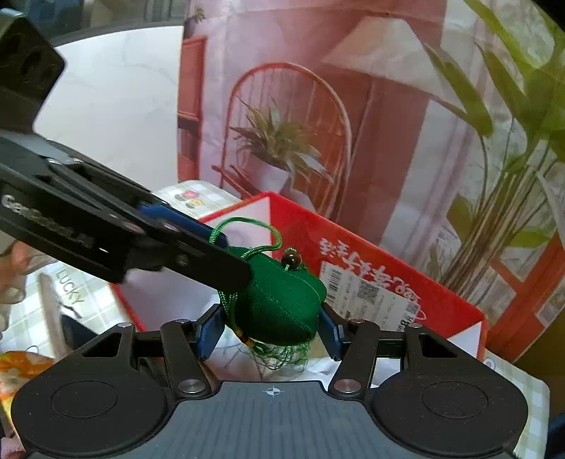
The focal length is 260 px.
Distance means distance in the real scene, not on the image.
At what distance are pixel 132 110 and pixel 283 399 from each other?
1.215 meters

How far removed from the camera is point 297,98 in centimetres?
51.4

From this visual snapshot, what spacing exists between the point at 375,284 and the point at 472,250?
0.241 metres

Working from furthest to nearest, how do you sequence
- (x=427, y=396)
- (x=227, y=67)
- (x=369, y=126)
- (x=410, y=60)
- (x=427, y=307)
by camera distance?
1. (x=227, y=67)
2. (x=369, y=126)
3. (x=410, y=60)
4. (x=427, y=307)
5. (x=427, y=396)

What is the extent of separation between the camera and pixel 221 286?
0.129m

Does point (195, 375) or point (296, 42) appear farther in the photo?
point (296, 42)

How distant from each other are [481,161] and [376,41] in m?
0.274

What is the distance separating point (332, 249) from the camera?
12.17 inches

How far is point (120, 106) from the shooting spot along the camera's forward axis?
0.882 metres

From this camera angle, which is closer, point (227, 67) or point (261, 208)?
point (261, 208)

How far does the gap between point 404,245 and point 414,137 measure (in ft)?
0.673

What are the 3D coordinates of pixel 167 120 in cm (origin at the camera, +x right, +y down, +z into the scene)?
(-44.3, -55.5, 100.0)

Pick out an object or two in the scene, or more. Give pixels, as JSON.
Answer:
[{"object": "brown bead", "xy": [292, 258]}, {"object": "fringe", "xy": [282, 357]}]

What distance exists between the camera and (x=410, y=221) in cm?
43.3

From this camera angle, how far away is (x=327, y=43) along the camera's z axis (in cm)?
40.2

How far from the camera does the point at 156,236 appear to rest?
0.365 feet

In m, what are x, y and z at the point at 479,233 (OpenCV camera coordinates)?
(0.352, -0.022, 0.335)

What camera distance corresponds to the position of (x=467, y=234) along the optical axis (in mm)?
353
